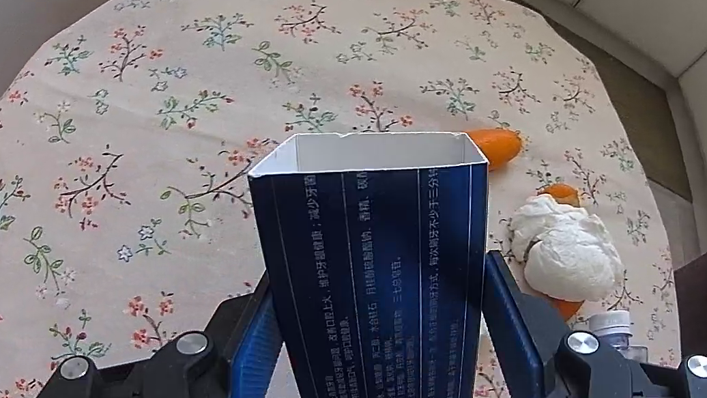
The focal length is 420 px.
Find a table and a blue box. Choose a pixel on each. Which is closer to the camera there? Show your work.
Table: pixel (123, 117), depth ~ 24.6 cm
Blue box: pixel (376, 308), depth ~ 10.1 cm
Comparison: 10.1 < 24.6
Closer to the camera: blue box
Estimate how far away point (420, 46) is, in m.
0.378
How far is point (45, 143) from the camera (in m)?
0.213
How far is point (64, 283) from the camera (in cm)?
18.1
